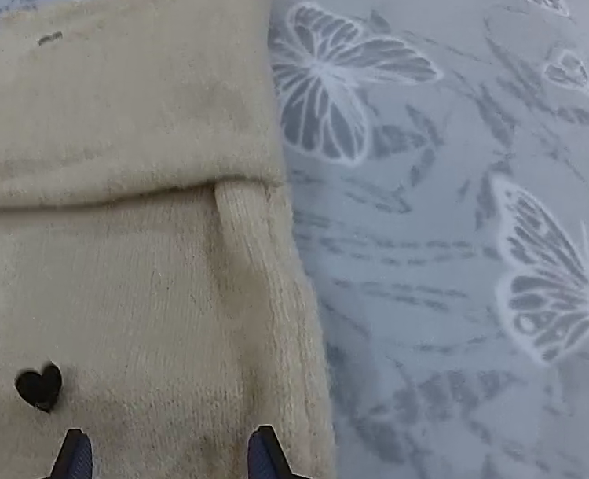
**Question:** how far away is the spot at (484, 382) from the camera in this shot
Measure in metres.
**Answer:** Close to 0.167 metres.

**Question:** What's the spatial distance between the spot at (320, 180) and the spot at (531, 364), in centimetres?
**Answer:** Looks like 11.7 centimetres.

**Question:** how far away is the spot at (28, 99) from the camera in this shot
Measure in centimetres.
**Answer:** I'd say 24.7 centimetres.

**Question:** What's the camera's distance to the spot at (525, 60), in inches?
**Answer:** I'd estimate 10.5 inches.

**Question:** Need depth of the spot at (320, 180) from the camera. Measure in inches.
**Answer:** It's roughly 8.6 inches from the lens.

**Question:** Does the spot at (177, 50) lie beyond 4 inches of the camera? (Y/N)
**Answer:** Y

